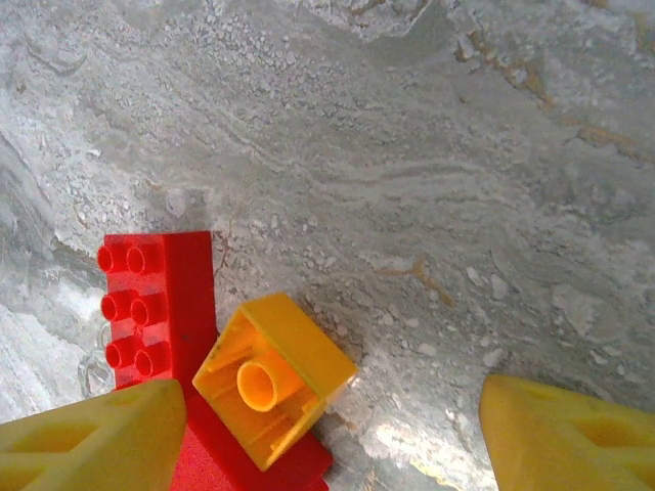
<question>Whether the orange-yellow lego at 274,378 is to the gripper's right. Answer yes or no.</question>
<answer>No</answer>
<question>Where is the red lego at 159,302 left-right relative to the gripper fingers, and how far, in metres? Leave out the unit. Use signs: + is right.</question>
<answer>-0.053</answer>
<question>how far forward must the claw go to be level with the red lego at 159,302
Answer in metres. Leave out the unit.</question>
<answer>0.035</answer>
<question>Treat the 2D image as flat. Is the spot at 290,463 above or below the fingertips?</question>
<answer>Below</answer>
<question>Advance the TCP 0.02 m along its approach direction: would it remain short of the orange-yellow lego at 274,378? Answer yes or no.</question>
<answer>No</answer>
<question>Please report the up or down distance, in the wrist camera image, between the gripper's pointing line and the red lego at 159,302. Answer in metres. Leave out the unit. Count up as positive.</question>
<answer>0.004</answer>
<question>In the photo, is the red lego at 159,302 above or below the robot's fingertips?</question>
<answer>Above</answer>
